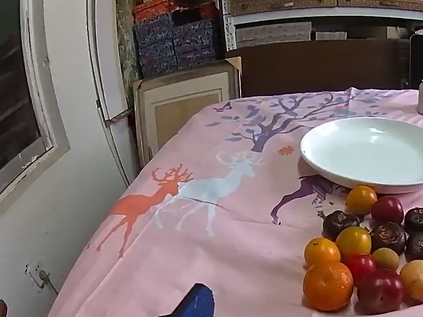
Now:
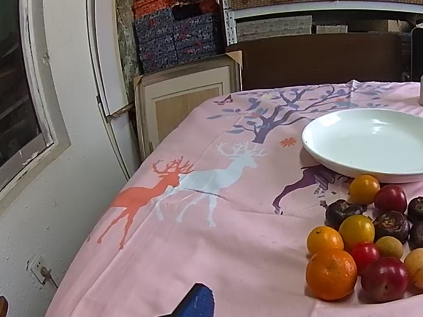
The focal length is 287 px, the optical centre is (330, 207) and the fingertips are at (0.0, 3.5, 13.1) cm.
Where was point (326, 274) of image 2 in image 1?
[323, 286]
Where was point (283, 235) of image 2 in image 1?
[280, 246]
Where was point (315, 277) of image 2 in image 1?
[312, 288]
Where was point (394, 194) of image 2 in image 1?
[391, 205]
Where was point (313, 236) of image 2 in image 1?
[310, 247]
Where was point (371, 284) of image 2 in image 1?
[367, 296]
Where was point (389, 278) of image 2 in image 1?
[385, 290]
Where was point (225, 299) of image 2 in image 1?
[223, 308]
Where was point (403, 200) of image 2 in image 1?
[399, 211]
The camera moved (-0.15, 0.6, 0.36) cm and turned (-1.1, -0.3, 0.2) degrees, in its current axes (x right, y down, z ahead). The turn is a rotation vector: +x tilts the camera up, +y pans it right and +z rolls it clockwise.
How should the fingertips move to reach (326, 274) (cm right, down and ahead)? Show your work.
Match in image 1: (323, 286)
Lens distortion: small
Corrected for the turn = (323, 286) rotated by (1.1, 0.3, -0.2) degrees = (325, 280)
Parallax in y = 280 - 274 = 6 px, too small to triangulate
Estimated depth ~ 23.2 cm
Right of the camera ~ -0.3 cm
Down from the camera ~ 5.6 cm
Offset = (right, down, depth) - fingertips = (-0.3, 5.6, 23.2) - (0.0, 3.5, 13.1) = (-0.3, 2.1, 10.1) cm
Would the fingertips close on that exact spot? no
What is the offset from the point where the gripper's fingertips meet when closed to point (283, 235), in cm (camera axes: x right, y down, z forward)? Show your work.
Match in image 1: (280, 246)
Lens distortion: small
Corrected for the turn = (280, 246) rotated by (1.1, 0.3, -0.2) degrees = (282, 241)
Parallax in y = 241 - 235 = 6 px, too small to triangulate
Estimated depth ~ 31.7 cm
Right of the camera = (x - centre x) * depth / focal length = (283 - 330) * 31.7 / 287 = -5.2 cm
Down from the camera = (y - centre y) * depth / focal length = (235 - 207) * 31.7 / 287 = 3.1 cm
Offset = (right, down, depth) - fingertips = (-5.2, 3.1, 31.7) - (0.0, 3.5, 13.1) = (-5.2, -0.4, 18.6) cm
Would the fingertips close on that exact spot? no
